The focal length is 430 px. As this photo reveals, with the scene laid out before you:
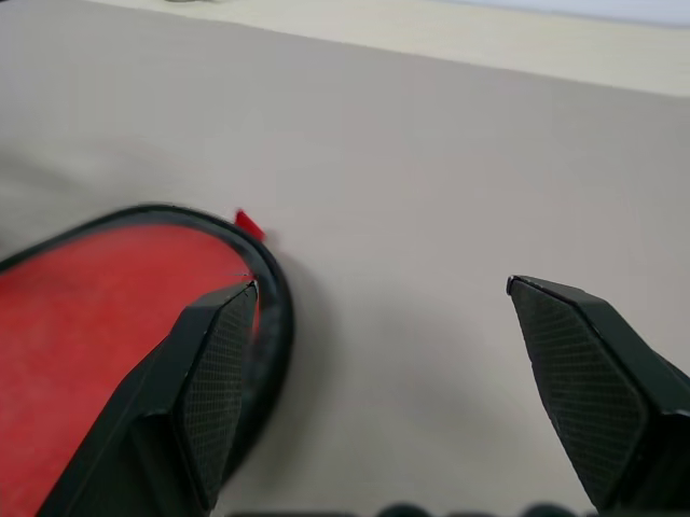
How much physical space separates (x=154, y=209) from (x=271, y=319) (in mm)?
109

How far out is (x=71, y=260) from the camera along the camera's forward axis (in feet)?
0.775

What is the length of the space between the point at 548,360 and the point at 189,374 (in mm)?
69

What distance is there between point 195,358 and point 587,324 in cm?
6.6

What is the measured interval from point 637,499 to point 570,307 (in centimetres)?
3.1

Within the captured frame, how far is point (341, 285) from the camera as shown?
0.230 meters

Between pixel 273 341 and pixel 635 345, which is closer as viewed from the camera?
pixel 635 345

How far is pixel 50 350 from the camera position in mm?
208

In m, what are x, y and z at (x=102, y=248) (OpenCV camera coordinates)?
(-0.134, -0.006, 0.239)

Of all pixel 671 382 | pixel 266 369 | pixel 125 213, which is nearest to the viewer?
pixel 671 382

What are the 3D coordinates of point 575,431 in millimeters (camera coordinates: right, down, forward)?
(43, 31, 76)

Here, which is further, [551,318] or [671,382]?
[551,318]

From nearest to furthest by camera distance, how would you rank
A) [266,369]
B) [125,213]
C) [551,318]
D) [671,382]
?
[671,382] → [551,318] → [266,369] → [125,213]

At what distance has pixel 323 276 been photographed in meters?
0.236

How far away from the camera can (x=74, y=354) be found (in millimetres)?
206

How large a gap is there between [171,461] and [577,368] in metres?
0.069

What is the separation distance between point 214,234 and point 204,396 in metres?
0.180

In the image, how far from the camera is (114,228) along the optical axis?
0.245 metres

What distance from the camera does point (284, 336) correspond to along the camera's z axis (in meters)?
0.196

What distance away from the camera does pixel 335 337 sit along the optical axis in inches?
8.25

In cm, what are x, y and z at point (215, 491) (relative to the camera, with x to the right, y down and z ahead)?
(-2.1, 4.0, 7.3)

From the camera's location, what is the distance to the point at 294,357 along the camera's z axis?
202 mm

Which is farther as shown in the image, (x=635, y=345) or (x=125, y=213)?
(x=125, y=213)
